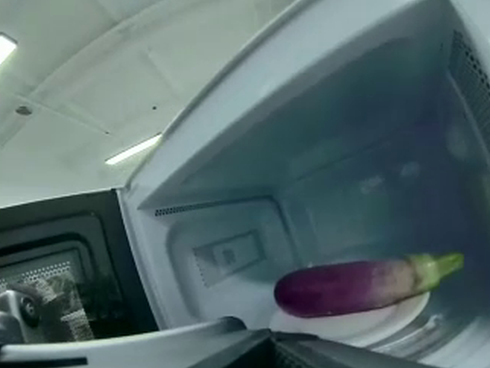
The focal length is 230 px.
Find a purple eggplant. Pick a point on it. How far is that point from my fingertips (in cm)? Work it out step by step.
Where the fingertips would meet: at (256, 322), depth ≈ 10.7 cm
Purple eggplant: at (349, 288), depth ≈ 17.9 cm
Ahead = object depth - fingertip depth = 17.9 - 10.7 = 7.2 cm
Right of the fingertips ≈ 7.1 cm
Down from the fingertips ≈ 0.8 cm
Total distance = √(ahead² + right² + down²) = √(7.2² + 7.1² + 0.8²) = 10.1 cm
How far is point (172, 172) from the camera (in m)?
0.171
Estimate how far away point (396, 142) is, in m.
0.296
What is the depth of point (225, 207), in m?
0.326
